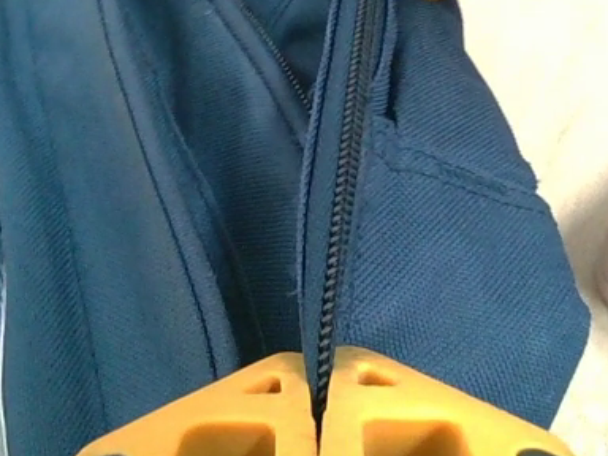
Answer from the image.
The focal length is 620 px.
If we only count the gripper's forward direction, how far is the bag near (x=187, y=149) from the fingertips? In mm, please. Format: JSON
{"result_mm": 75}

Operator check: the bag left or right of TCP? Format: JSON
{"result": "left"}

